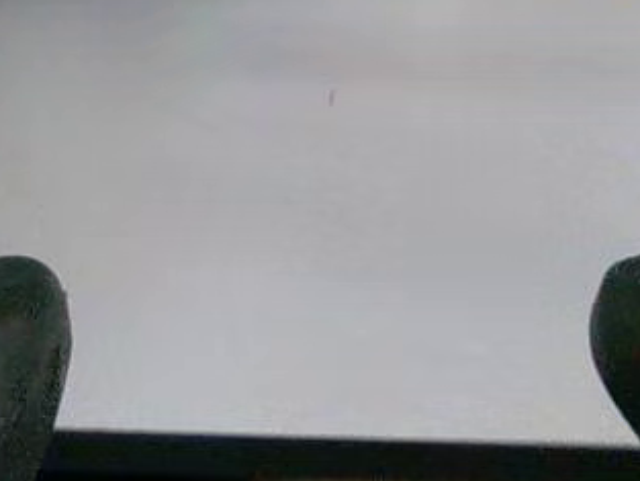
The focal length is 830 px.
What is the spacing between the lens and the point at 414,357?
258mm

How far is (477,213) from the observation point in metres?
0.343

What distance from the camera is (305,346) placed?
262 millimetres

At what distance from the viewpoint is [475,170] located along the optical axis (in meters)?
0.379

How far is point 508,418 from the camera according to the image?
0.764ft

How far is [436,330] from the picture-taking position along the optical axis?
0.270 m

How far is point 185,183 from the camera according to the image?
1.201 ft

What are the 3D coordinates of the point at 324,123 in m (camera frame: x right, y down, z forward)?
(0.002, -0.060, 0.430)

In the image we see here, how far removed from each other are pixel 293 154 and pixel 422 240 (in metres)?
0.097

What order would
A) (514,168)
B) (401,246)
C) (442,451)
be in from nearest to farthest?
(442,451)
(401,246)
(514,168)

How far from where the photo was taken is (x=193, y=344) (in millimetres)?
262

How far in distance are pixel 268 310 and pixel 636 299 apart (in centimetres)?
19.2

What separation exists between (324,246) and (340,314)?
4.6cm

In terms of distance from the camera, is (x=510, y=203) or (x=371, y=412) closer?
(x=371, y=412)

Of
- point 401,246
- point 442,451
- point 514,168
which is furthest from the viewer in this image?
point 514,168

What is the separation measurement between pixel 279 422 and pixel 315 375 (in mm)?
22

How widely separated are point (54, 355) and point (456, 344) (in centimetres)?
18.4

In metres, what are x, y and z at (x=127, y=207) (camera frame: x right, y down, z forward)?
(-0.081, -0.014, 0.345)

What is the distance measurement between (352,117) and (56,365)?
0.353 meters

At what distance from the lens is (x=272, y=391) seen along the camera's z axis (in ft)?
0.801

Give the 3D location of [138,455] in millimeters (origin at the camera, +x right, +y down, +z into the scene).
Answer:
(-51, 60, 232)

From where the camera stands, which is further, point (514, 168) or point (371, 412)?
point (514, 168)
